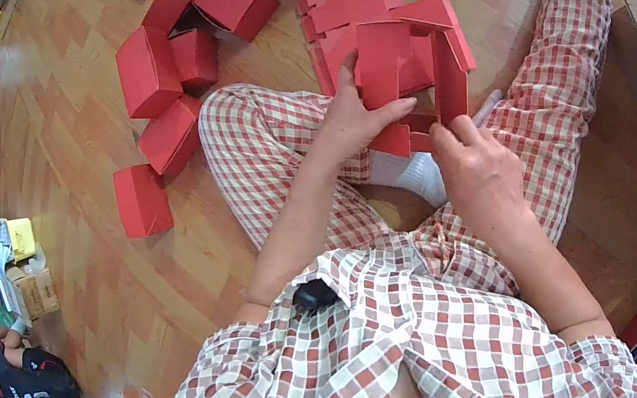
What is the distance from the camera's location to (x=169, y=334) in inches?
31.51

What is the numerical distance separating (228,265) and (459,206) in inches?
21.82

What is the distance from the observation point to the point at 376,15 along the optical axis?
505 mm

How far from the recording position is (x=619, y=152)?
431mm

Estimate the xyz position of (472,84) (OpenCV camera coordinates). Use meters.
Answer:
(0.261, -0.196, 0.493)

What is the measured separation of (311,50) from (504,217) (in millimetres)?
456

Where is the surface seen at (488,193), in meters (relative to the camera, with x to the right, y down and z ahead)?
(0.145, -0.002, 0.256)

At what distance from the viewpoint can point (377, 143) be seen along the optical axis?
36.9 cm

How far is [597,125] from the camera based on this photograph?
456 millimetres

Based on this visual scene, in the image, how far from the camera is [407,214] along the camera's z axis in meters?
0.561

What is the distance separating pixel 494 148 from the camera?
25.7 centimetres

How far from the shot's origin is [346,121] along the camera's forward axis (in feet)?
1.103

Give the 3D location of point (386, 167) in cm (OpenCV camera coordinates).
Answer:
(10.5, -4.9, 50.0)

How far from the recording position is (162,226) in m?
0.741
